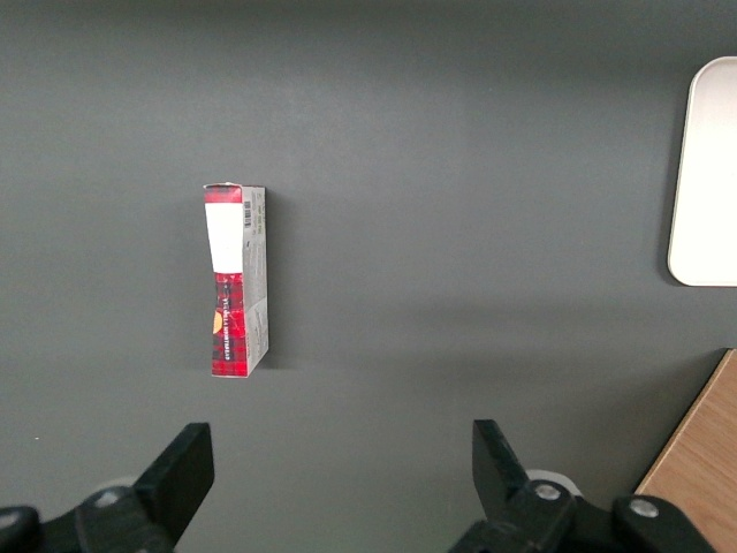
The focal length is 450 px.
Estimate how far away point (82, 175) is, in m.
0.528
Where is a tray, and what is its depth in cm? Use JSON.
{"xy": [705, 173], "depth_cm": 52.6}
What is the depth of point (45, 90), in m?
0.511
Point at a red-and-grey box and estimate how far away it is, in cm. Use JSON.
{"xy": [236, 281], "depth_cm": 45.7}
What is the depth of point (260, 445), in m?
0.595
